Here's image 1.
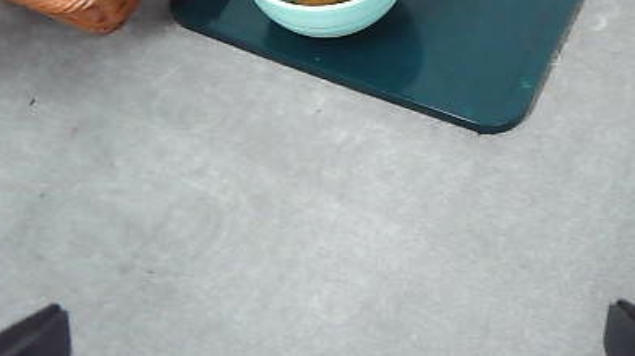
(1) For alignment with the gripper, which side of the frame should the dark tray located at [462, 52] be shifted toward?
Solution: Left.
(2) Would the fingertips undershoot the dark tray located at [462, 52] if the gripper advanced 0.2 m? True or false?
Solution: True.
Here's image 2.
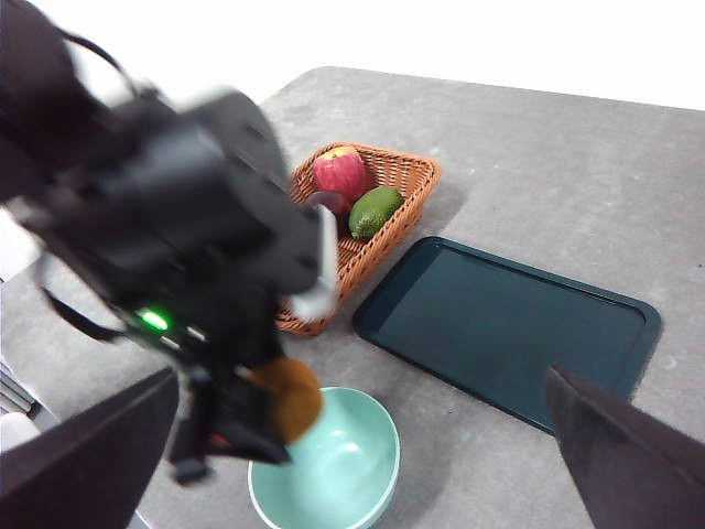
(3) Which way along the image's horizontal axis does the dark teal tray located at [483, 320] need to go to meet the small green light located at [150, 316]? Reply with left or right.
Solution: Left.
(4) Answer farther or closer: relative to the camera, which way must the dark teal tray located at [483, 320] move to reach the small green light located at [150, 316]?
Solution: Closer.
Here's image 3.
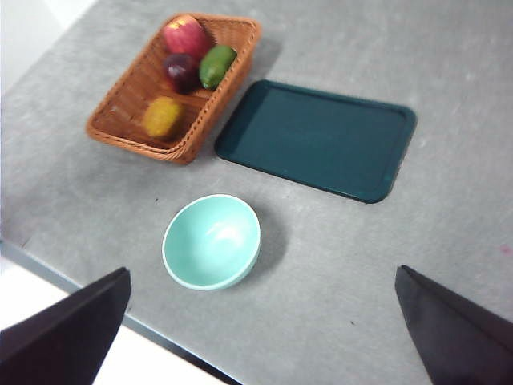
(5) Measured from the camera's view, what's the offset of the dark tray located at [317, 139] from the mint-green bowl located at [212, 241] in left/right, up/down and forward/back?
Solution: 0.146 m to the right, 0.144 m up and 0.048 m forward.
